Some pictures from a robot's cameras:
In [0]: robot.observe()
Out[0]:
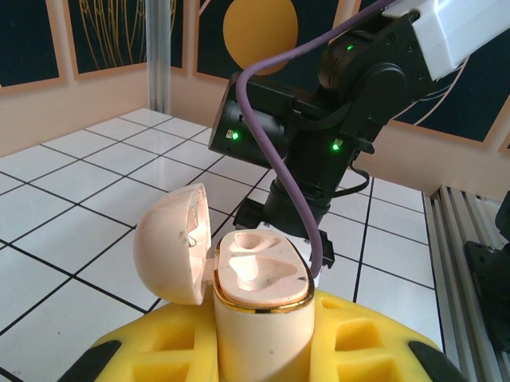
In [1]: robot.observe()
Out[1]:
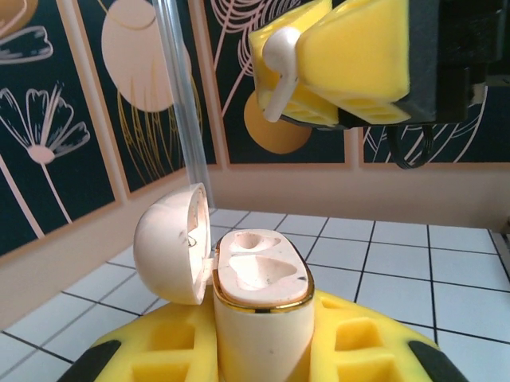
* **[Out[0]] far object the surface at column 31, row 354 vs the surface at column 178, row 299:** The surface at column 31, row 354
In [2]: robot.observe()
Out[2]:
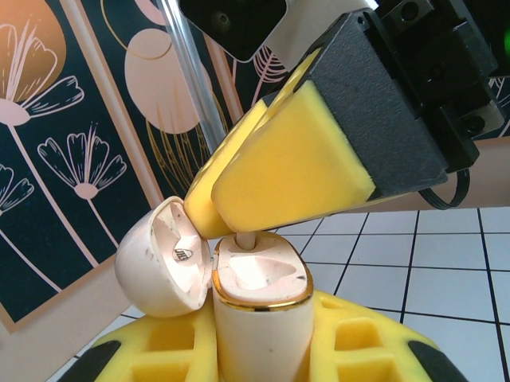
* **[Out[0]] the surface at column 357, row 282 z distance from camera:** 40.4 cm
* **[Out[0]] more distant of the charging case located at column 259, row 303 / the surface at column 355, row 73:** The surface at column 355, row 73
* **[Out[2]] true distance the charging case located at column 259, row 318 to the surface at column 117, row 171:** 64.2 cm
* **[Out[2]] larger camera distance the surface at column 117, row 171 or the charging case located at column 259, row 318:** The surface at column 117, row 171
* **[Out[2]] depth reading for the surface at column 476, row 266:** 45.0 cm
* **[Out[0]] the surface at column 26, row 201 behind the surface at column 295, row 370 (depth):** 37.9 cm
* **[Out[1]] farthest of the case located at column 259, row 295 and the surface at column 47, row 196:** The surface at column 47, row 196
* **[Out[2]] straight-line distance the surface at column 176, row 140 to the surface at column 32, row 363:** 51.7 cm
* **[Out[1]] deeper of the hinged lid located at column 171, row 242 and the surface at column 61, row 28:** The surface at column 61, row 28
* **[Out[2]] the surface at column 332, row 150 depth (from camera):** 7.8 cm
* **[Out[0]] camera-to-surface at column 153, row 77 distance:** 81.2 cm
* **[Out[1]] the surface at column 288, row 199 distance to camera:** 82.4 cm
